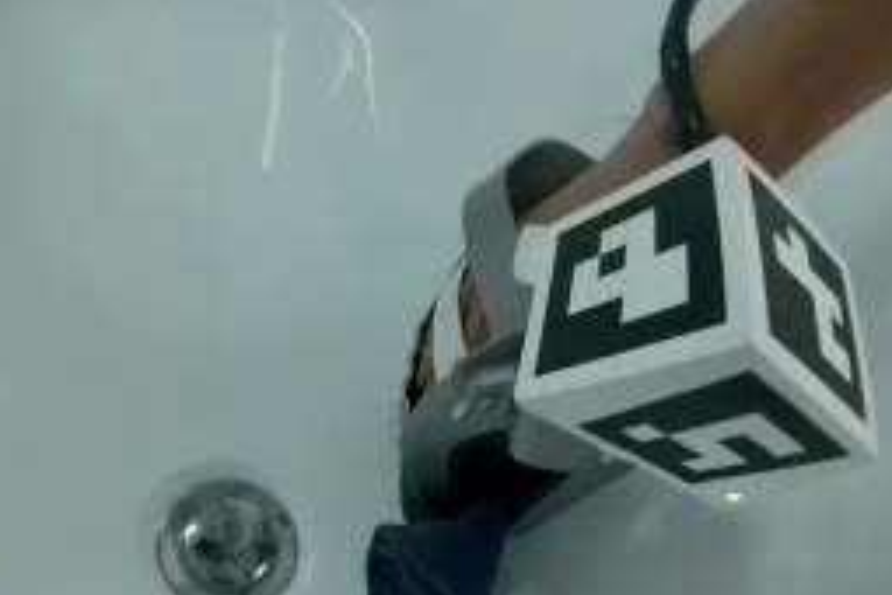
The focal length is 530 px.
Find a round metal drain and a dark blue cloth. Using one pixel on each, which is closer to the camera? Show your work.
Round metal drain: pixel (229, 544), depth ≈ 24.7 cm
Dark blue cloth: pixel (428, 568), depth ≈ 21.9 cm
Comparison: 21.9 < 24.7
Answer: dark blue cloth
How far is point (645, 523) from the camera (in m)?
0.246
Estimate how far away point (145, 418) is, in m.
0.257
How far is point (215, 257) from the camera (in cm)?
31.5
